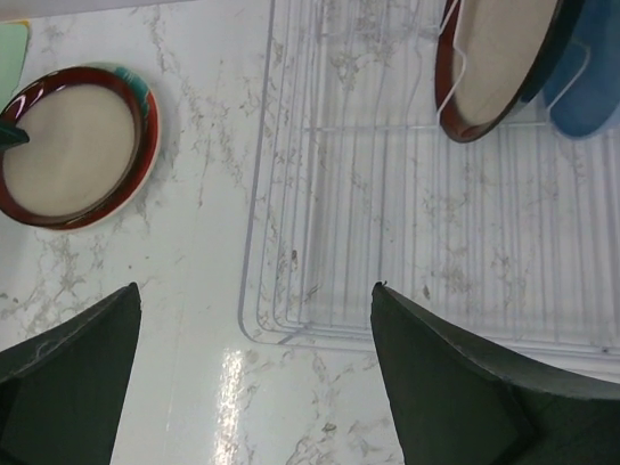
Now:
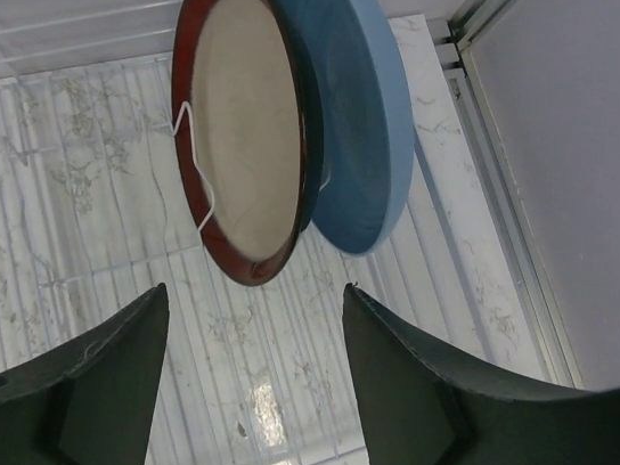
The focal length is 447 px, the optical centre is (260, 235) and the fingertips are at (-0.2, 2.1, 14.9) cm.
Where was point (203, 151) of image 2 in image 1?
[466, 26]
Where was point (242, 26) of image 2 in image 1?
out of view
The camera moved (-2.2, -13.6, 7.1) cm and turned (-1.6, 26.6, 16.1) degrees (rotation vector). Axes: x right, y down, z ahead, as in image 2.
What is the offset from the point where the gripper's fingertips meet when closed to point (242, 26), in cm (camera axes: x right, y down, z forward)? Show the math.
Match in image 1: out of view, so can't triangulate
Depth ≈ 26.6 cm
Right of the camera = (x - centre x) × depth / focal length = (242 - 260) × 26.6 / 447 = -1.1 cm
Down from the camera = (y - centre y) × depth / focal length = (26 - 235) × 26.6 / 447 = -12.4 cm
From the fingertips = (right, down, depth) - fingertips = (-1.1, -12.4, 26.6) - (-0.2, 2.1, 14.9) = (-0.9, -14.5, 11.7) cm
Would the fingertips close on that exact spot? no
